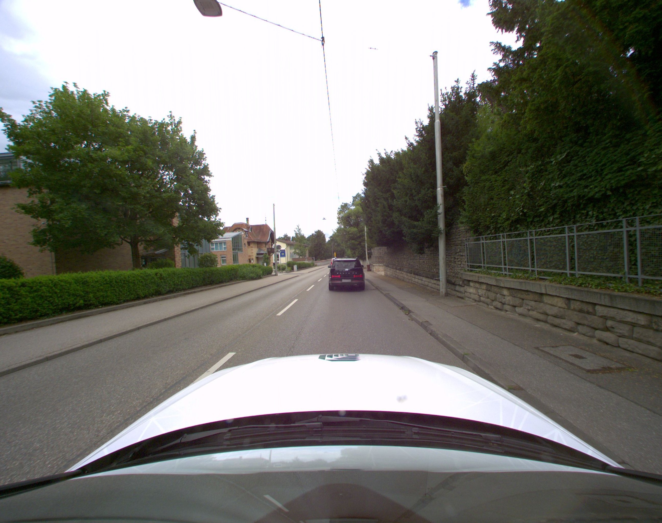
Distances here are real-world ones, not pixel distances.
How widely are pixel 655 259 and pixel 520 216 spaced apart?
8.10 ft

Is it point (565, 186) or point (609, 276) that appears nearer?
point (609, 276)

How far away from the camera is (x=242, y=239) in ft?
157

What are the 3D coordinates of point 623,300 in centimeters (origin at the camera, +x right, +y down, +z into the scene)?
(388, 54, 335)

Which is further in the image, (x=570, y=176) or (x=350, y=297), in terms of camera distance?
(x=350, y=297)

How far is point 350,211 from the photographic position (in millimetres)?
44134

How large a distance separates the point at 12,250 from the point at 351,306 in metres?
19.7

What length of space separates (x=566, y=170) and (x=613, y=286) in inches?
77.0

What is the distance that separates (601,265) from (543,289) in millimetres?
904

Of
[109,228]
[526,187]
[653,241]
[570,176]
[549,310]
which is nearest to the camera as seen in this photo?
[653,241]

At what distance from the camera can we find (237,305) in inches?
380

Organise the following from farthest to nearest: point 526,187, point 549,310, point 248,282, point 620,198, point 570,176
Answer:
1. point 248,282
2. point 526,187
3. point 549,310
4. point 570,176
5. point 620,198

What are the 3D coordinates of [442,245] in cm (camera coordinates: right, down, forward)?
(379, -50, 879)

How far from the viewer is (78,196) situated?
484 inches

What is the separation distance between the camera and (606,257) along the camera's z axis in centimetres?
388

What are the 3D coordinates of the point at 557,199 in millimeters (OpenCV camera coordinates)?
(4014, -1079, 4491)

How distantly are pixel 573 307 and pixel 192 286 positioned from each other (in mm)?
16450

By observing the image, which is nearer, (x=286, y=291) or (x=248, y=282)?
(x=286, y=291)

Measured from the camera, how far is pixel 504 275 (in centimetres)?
608

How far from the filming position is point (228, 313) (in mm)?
7795

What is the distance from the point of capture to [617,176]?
3414 millimetres

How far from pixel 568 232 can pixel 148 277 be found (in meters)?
14.4

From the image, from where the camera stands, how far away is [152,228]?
13.3 meters
